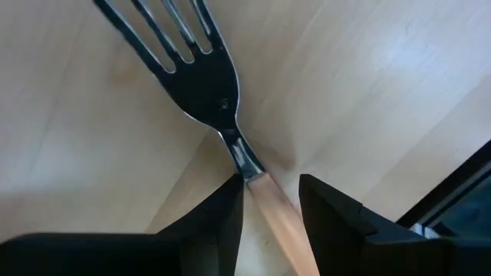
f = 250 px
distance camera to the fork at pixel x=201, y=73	8.2 cm
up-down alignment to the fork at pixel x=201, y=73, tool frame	up: 4.8 cm
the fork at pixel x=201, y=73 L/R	left
